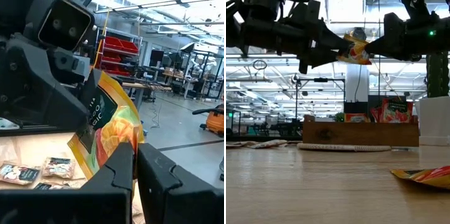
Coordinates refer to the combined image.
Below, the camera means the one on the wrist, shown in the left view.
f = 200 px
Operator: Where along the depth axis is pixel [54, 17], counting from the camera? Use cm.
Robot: 18.5cm from the camera.
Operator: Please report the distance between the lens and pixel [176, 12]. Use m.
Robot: 5.024m from the camera.
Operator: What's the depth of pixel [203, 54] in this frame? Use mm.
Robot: Looks like 5104mm.
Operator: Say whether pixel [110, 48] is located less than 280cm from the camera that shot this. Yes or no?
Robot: no
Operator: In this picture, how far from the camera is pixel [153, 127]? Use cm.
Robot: That's 343.9cm.
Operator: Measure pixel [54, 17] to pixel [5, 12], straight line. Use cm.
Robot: They're about 5.8cm apart.
